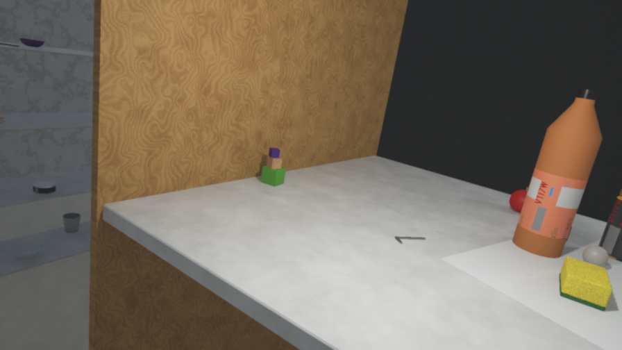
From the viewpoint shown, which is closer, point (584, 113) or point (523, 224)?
point (584, 113)

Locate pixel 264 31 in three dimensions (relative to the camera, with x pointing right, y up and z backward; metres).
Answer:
(-0.098, 0.305, -0.863)

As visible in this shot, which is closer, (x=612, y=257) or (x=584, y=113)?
(x=584, y=113)

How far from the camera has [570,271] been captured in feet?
2.047

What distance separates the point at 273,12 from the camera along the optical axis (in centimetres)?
86.7

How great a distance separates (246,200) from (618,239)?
73.9cm

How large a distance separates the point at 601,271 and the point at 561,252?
136mm

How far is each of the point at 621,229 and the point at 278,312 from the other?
0.727 metres

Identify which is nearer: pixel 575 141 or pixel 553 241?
pixel 575 141

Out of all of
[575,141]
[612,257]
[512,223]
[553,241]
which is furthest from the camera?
[512,223]

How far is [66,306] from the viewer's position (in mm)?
1578

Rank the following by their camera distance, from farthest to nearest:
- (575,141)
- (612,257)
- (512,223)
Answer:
1. (512,223)
2. (612,257)
3. (575,141)

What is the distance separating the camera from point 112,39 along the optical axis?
618 millimetres

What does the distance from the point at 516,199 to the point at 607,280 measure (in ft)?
1.381

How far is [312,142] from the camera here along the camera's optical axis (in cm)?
112.1

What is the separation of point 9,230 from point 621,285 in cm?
248.0

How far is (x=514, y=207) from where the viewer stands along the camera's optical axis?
3.366 ft

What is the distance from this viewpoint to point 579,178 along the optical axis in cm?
72.6

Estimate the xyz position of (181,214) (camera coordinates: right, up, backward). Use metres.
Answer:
(-0.221, -0.067, -0.693)

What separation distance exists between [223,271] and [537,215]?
58.8 cm

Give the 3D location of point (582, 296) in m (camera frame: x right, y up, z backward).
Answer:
(0.404, -0.181, -0.605)

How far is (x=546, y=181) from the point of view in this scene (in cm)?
74.7

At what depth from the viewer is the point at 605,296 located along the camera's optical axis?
590mm
